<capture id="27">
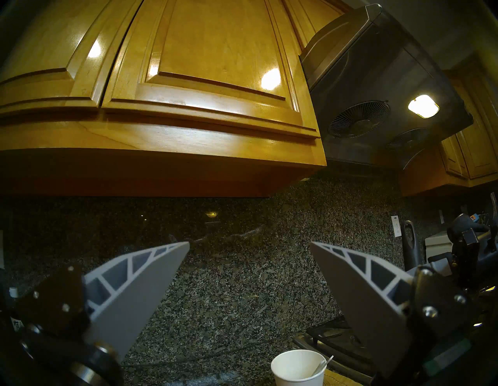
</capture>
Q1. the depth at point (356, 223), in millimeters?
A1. 794 millimetres.

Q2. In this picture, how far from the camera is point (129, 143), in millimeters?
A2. 267 millimetres.

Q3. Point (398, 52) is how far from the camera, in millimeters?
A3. 345 millimetres.

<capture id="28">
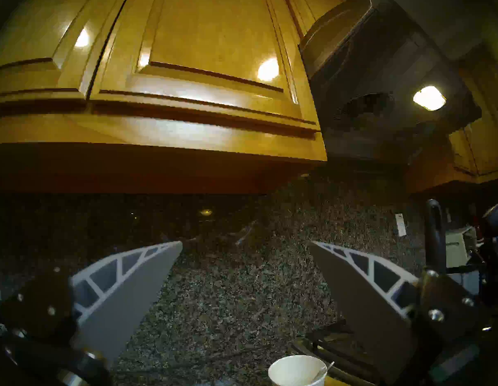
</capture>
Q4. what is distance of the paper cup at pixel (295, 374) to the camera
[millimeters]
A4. 285 millimetres.

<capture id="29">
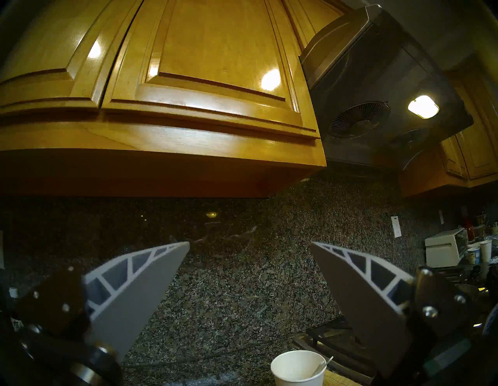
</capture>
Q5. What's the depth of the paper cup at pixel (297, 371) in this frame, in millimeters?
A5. 276 millimetres.

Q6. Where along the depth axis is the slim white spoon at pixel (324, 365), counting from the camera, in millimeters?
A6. 241 millimetres.

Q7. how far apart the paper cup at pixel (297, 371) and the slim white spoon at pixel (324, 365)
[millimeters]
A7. 66 millimetres.

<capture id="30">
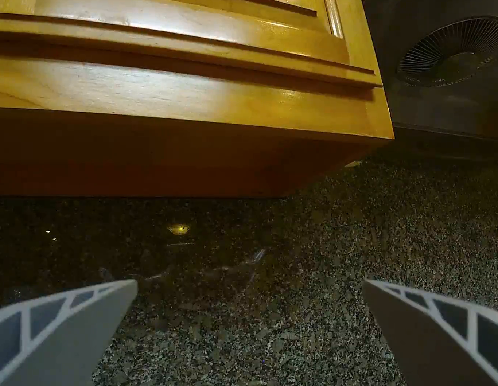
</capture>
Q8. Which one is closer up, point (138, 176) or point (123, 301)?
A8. Point (123, 301).

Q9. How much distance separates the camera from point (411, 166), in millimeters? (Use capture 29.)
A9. 944 millimetres.

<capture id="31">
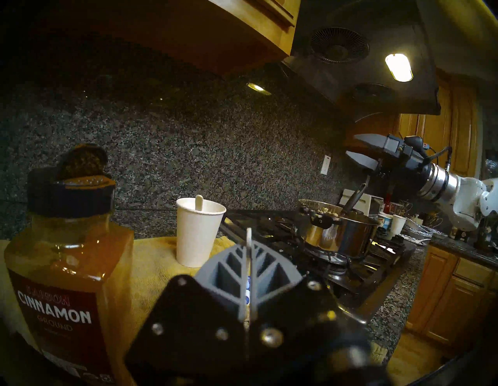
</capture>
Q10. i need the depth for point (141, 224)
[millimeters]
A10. 452 millimetres.

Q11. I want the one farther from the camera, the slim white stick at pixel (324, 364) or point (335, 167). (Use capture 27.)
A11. Point (335, 167).

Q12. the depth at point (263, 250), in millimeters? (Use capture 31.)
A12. 112 millimetres.

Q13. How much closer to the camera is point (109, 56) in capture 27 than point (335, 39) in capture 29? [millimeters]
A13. 107 millimetres.

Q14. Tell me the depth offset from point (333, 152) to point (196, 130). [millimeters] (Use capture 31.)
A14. -541 millimetres.

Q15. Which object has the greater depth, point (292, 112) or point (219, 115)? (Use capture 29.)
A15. Point (292, 112).

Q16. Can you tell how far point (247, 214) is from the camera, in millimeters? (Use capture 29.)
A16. 612 millimetres.

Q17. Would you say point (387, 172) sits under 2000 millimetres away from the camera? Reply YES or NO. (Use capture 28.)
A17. YES.

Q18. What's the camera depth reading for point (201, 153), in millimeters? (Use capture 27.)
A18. 308 millimetres.

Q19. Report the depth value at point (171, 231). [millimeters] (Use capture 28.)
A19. 516 millimetres.

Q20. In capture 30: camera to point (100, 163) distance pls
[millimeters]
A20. 400 millimetres.

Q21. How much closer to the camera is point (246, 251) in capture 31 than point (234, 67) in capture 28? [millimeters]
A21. 237 millimetres.

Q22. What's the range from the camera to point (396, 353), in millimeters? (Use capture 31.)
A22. 993 millimetres.

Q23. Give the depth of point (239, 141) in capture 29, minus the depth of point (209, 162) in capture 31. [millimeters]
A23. -301 millimetres.

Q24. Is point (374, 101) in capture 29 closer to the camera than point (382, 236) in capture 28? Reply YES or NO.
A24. YES.

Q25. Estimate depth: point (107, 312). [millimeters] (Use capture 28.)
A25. 60 millimetres.

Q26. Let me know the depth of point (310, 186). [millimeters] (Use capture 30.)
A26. 685 millimetres.

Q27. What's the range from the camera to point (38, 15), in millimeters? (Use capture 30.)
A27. 264 millimetres.

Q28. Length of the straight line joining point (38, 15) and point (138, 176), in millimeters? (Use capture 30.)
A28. 265 millimetres.

